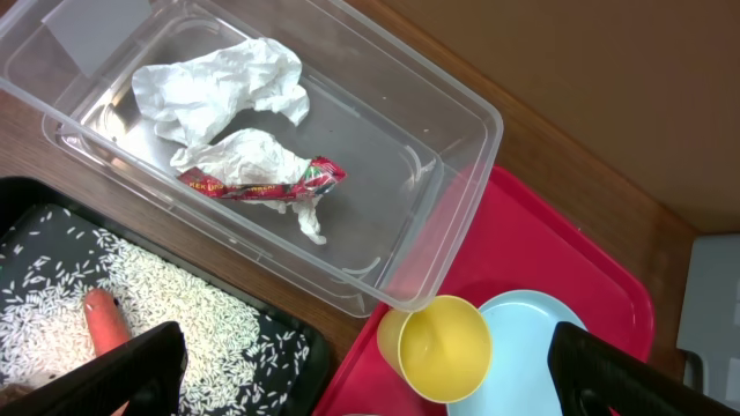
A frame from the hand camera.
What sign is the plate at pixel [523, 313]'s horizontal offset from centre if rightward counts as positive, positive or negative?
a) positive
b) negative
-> a) positive
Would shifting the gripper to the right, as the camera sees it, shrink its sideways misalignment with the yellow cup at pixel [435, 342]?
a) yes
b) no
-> a) yes
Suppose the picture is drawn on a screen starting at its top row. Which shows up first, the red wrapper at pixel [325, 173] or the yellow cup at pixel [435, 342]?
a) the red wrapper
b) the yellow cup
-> a) the red wrapper
